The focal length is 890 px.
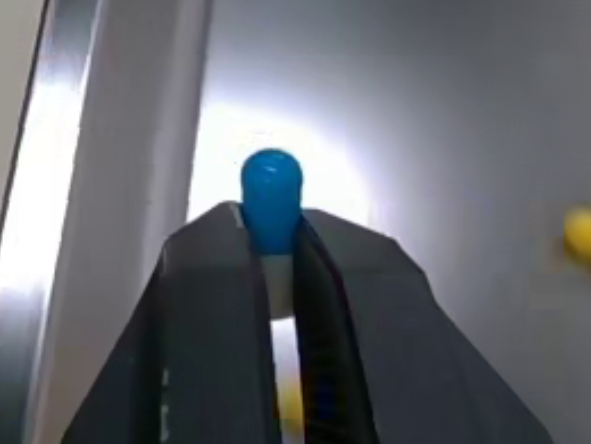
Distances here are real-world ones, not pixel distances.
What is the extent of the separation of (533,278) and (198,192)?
0.064m

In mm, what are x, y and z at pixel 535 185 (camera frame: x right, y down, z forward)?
(46, -7, 179)

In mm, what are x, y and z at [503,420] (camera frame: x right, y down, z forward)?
(15, 15, 69)

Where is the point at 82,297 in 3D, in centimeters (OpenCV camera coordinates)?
(-3.5, 1.2, 14.2)

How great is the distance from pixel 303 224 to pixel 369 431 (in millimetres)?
34

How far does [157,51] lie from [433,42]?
0.059 m

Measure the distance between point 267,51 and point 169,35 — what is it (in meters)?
0.021

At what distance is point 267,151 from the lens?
0.331ft

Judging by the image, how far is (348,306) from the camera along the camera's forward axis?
7.8 centimetres

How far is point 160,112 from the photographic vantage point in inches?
6.57

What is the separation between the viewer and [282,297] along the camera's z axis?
0.102 metres

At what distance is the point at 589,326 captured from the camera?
16.9 cm

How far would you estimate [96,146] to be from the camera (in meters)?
0.151

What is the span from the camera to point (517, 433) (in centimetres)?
6.8

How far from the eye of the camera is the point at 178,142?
0.553ft

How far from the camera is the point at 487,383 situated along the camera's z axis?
0.233ft
